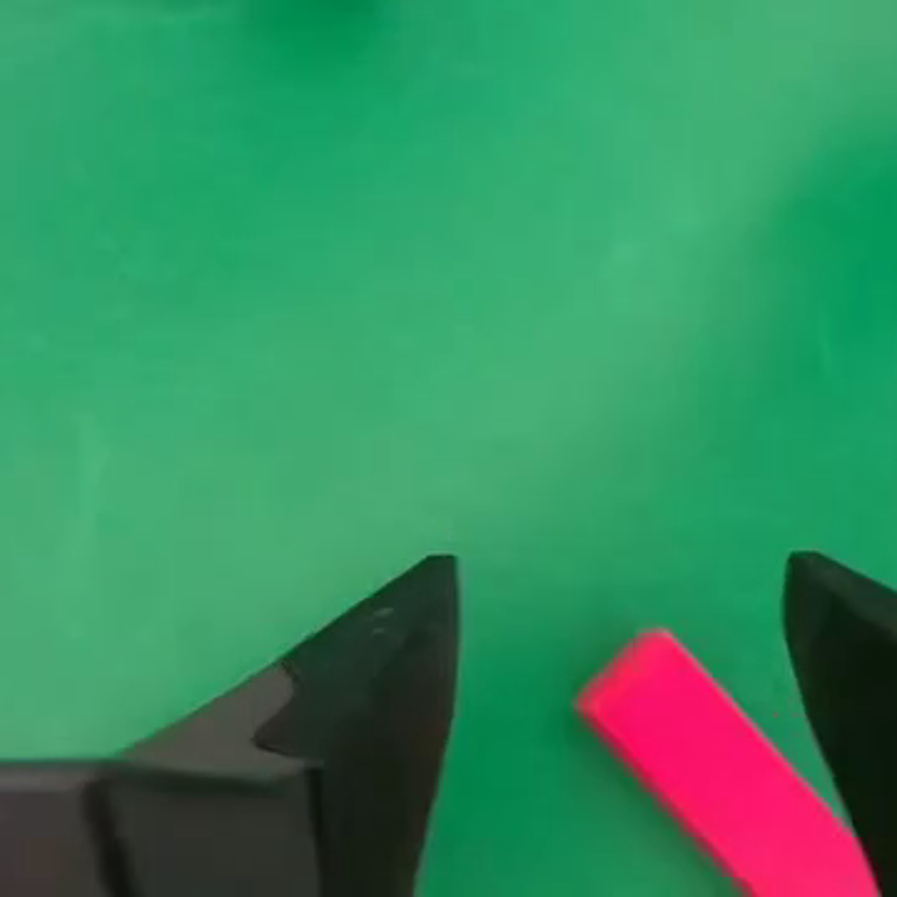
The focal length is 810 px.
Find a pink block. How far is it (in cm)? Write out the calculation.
Location: (673, 726)
Edges: (689, 828), (773, 750)
Span in pixels = √((773 - 689)² + (828 - 750)²) = 115 px
True span ≈ 2.5 cm
Distance = focal length · true span / span in pixels = 810 · 2.5 / 115 = 17.6 cm
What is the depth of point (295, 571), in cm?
17.6
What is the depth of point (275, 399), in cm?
18.4
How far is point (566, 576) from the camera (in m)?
0.191
